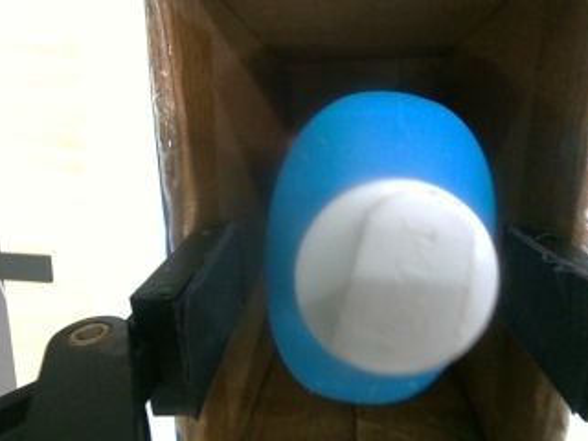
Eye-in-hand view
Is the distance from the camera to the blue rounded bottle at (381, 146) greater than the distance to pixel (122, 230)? No
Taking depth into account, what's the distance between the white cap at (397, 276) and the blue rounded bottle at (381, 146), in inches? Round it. Around 1 in
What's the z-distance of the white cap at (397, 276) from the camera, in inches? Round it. Around 3 in
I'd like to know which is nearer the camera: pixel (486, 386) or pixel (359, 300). Pixel (359, 300)
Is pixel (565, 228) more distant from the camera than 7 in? No
